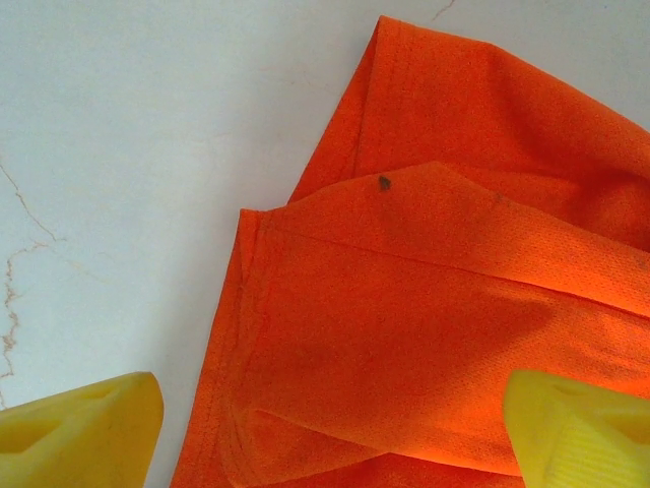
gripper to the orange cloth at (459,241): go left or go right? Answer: Right.
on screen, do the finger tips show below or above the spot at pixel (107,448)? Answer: Above.
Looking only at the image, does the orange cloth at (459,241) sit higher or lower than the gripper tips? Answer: Higher.
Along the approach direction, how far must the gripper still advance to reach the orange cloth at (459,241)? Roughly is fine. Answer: Around 3 in.
